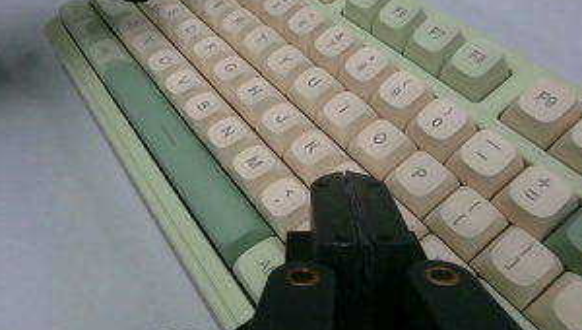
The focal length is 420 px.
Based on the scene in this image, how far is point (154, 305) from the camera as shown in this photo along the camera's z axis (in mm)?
157

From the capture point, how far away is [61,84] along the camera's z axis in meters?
0.244

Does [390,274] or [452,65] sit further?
[452,65]

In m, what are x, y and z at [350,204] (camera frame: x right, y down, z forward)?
(0.013, 0.009, 0.090)

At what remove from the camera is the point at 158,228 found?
176 millimetres

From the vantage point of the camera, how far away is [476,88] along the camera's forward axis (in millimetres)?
146

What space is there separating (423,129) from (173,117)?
97 millimetres

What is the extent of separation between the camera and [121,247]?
0.571 feet

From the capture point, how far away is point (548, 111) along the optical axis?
129 millimetres

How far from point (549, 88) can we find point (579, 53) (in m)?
0.078

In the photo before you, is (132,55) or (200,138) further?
(132,55)

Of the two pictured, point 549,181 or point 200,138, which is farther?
point 200,138

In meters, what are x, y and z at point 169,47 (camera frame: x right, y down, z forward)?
(-0.056, -0.054, 0.199)

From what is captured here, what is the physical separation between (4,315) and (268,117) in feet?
0.422

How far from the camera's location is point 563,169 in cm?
12.6

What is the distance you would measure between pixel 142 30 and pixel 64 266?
0.114 m

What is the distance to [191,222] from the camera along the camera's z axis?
0.147m

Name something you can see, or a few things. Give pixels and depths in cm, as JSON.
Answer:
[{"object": "keyboard", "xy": [305, 72], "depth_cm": 16.8}]
